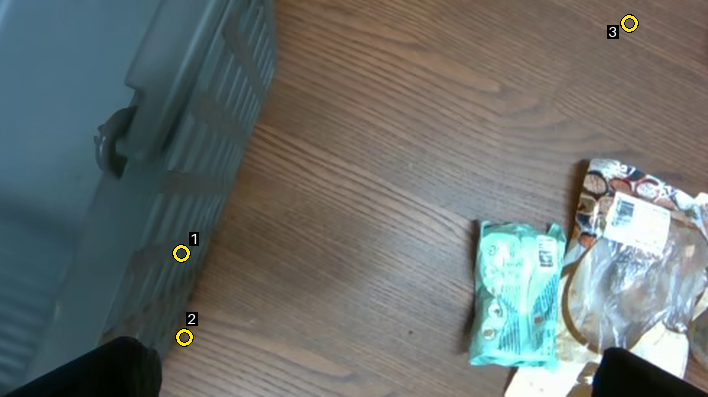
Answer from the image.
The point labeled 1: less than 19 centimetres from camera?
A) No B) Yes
A
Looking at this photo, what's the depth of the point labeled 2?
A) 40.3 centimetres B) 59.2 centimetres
A
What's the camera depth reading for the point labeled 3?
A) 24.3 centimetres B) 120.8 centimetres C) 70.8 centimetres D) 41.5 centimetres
D
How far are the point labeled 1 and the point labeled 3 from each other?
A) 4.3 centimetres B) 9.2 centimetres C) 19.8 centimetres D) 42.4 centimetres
D
